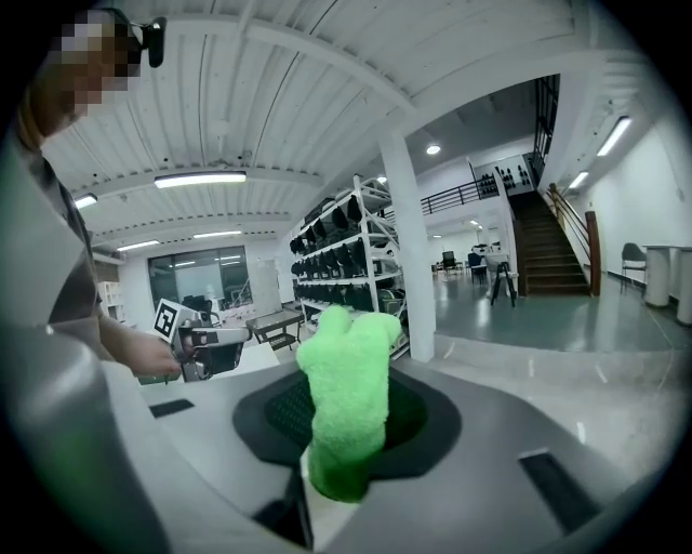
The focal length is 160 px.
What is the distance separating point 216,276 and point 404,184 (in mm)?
6189

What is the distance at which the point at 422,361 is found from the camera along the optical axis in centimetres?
168.0

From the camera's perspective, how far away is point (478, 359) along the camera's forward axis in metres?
1.313

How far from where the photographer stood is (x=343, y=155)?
7.045 feet

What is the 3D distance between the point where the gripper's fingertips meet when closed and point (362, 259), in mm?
1435

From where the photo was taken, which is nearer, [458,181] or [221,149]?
[221,149]

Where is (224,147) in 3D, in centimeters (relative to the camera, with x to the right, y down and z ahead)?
(-158.8, -162.9, 141.3)

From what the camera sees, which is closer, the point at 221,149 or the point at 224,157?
the point at 221,149

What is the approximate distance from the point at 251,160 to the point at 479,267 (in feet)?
18.142

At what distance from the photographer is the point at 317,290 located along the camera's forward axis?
2429 mm

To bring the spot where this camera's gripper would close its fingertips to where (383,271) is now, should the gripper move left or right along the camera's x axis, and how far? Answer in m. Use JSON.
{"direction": "right", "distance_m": 0.343}

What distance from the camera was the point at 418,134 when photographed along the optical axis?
4.137 meters

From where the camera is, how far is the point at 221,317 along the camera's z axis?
14.607ft

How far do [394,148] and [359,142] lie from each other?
0.628 meters

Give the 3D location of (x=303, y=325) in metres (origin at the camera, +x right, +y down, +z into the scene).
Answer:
(-1.096, 1.095, 3.592)

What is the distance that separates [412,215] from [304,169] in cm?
201.6

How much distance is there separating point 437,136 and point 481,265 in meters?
4.544

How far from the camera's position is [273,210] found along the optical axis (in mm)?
3807

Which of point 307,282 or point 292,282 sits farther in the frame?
point 292,282

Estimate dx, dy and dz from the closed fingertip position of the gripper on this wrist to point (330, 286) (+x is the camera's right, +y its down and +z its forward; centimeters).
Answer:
(-26.5, 6.2, 202.1)

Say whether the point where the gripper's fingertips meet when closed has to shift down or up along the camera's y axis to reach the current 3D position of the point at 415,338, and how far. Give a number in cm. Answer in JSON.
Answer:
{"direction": "down", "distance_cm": 63.2}

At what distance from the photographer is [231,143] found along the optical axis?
1.394 m

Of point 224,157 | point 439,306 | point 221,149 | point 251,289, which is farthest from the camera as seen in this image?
point 251,289

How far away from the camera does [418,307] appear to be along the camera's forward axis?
1.671 metres

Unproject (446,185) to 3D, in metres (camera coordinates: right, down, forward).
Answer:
(4.240, -4.110, 6.140)

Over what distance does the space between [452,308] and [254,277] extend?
5719 millimetres

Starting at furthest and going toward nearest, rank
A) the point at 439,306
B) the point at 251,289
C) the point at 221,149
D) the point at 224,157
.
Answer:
1. the point at 251,289
2. the point at 439,306
3. the point at 224,157
4. the point at 221,149
